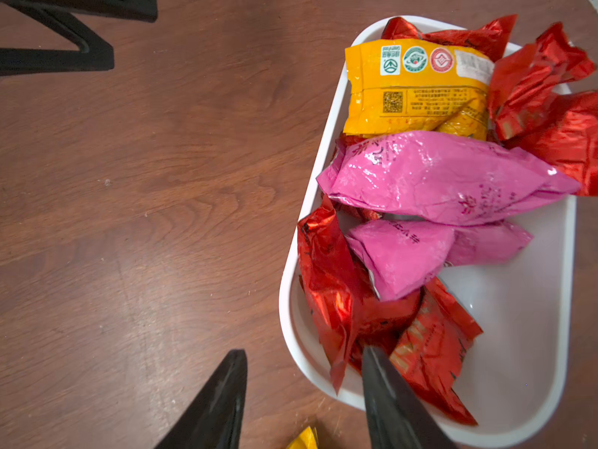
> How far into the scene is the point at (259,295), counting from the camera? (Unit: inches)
8.0 inches.
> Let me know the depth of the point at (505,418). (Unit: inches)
5.4 inches.
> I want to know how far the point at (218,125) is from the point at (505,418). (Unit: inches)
11.0 inches.
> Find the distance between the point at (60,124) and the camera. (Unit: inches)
9.0 inches.
